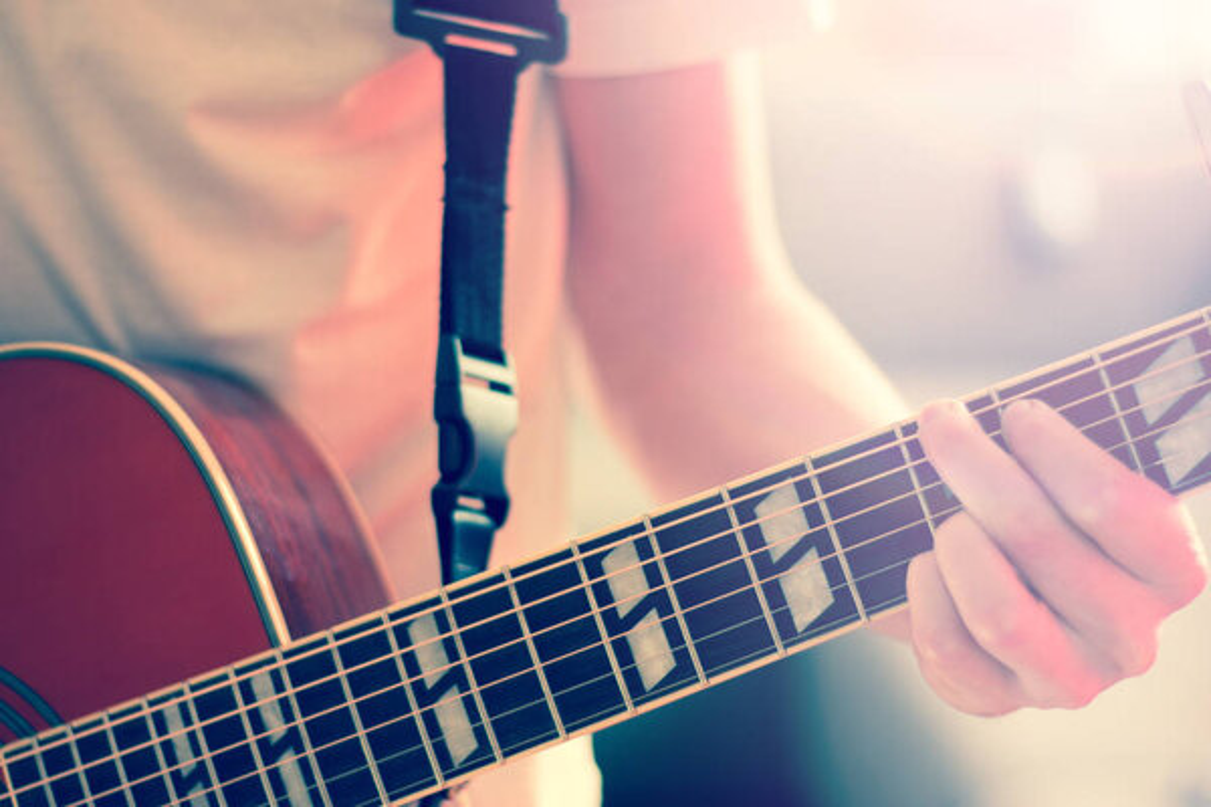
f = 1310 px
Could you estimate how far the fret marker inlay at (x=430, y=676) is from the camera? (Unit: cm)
37.4 centimeters.
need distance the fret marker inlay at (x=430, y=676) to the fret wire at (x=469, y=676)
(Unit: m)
0.011 meters.
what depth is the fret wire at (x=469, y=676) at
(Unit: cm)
37.2 centimeters.
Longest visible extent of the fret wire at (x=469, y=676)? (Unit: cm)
5.1 centimeters.
